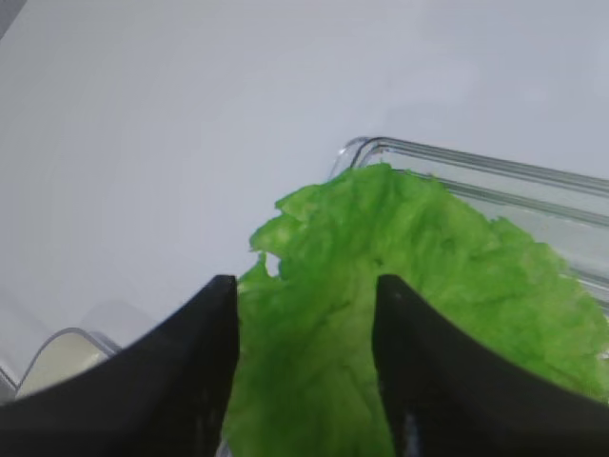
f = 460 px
1. What's the depth of the spot at pixel (265, 92) in this frame?
[1] 494 millimeters [2] 767 millimeters [3] 1192 millimeters [4] 318 millimeters
[4] 318 millimeters
2. Which one is closer to the lens, the spot at pixel (219, 66) or the spot at pixel (177, 399), in this image?
[1] the spot at pixel (177, 399) [2] the spot at pixel (219, 66)
[1] the spot at pixel (177, 399)
3. Which has more distance from the camera: the spot at pixel (13, 85) or the spot at pixel (127, 342)?
[1] the spot at pixel (127, 342) [2] the spot at pixel (13, 85)
[2] the spot at pixel (13, 85)
4. Can you estimate how far the spot at pixel (219, 66) is from the spot at pixel (127, 342)?
[1] 751 millimeters [2] 108 millimeters [3] 394 millimeters [4] 207 millimeters
[4] 207 millimeters
5. How far apart are the spot at pixel (265, 92) and the spot at pixel (67, 247) in real space, point to point?
[1] 308 millimeters [2] 188 millimeters
[2] 188 millimeters
